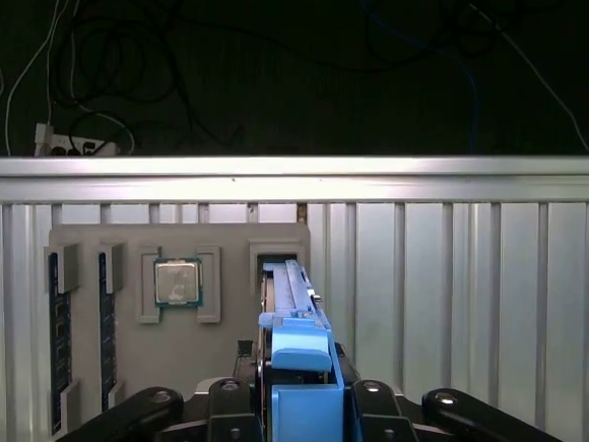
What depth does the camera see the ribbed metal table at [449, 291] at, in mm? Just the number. 330
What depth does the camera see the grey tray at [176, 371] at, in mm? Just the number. 318
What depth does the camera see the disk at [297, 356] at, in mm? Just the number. 121
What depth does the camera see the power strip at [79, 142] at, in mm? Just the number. 1133
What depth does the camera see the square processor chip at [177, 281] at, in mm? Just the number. 306
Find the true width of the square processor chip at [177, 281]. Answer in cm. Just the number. 3.5
